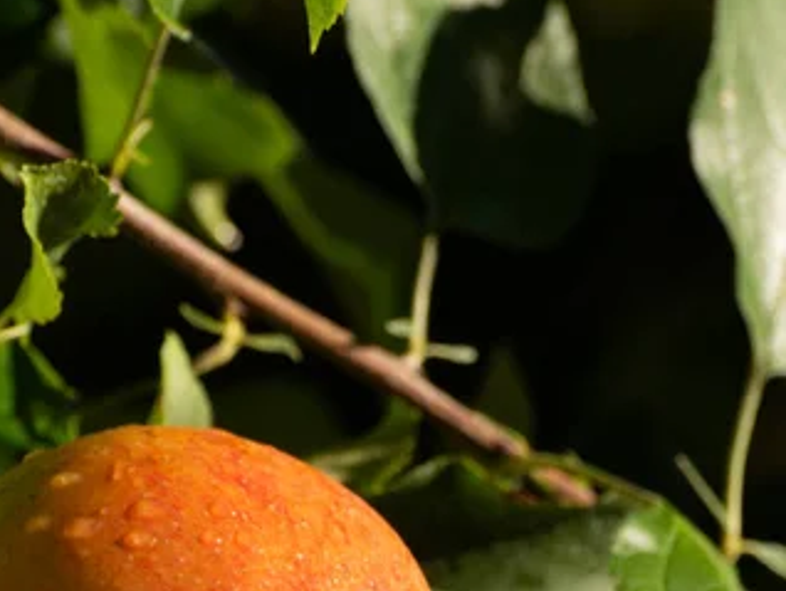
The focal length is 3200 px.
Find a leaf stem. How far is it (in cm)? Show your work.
Location: (740, 461)
Edge pixels: (727, 557), (755, 362)
Size in pixels = √((755 - 727)² + (557 - 362)²) = 197 px
Physical size ≈ 3.0 cm
Distance = focal length · physical size / size in pixels = 3200 · 3.0 / 197 = 48.7 cm
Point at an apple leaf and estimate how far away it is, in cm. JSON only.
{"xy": [475, 75], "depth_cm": 48.9}
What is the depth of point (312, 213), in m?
0.50
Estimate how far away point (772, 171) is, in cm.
48.6
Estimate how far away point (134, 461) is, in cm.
37.4
